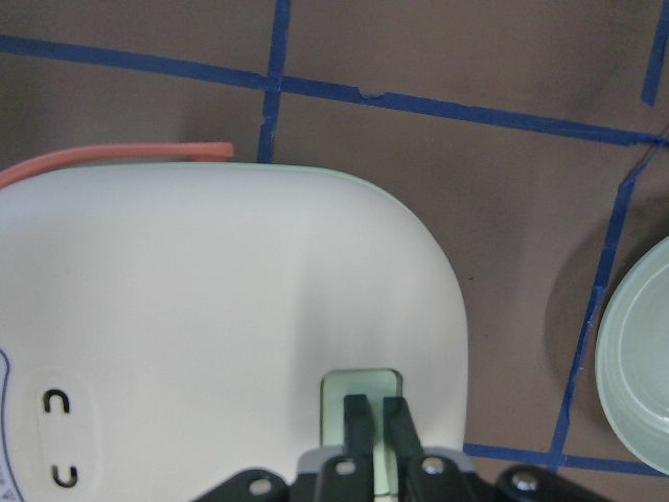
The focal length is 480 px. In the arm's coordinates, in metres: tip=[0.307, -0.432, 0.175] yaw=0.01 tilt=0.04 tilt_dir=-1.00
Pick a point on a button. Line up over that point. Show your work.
Button: pixel (337, 390)
Spot straight below the gripper: (349, 302)
Offset right in the image ~ -0.012 m
Offset up in the image ~ 0.014 m, after correcting for the viewing angle (in raw pixels, the point is below the landing spot)
Image right, in the arm's axes = (cos(yaw), sin(yaw)) = (cos(0.01), sin(0.01)) = (1.000, 0.010)
Image up, in the arm's axes = (-sin(yaw), cos(yaw)) = (-0.010, 1.000)
Move = offset right * image right + offset up * image up = -0.012 * (1.000, 0.010) + 0.014 * (-0.010, 1.000) = (-0.012, 0.014) m
Goal = tip + move = (0.307, -0.432) + (-0.012, 0.014) = (0.295, -0.418) m
Length of the move = sqrt((-0.012)**2 + 0.014**2) = 0.018 m
Lined up before the move (within 0.02 m)? 0.018 < 0.02, so yes
